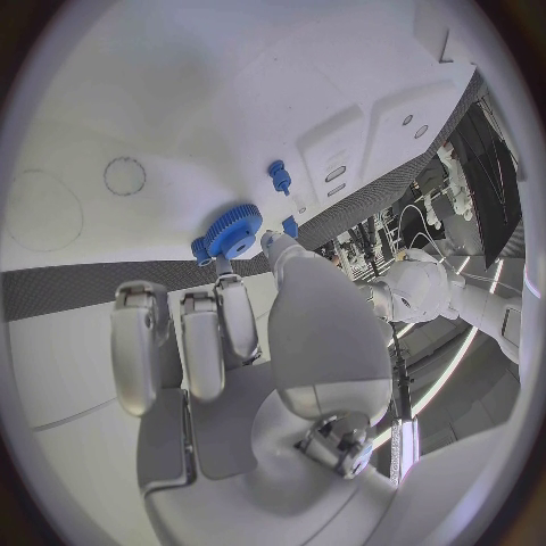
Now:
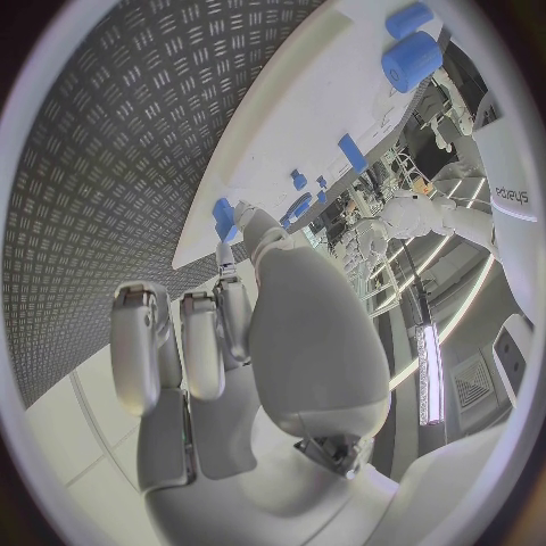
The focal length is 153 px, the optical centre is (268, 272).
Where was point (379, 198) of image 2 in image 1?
[369, 259]
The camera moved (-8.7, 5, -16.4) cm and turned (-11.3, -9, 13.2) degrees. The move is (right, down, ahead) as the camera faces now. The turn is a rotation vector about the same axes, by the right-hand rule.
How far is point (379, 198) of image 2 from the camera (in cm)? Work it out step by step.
Match in image 1: (369, 259)
Lens distortion: too large to triangulate
Depth by eye ~ 71.0 cm
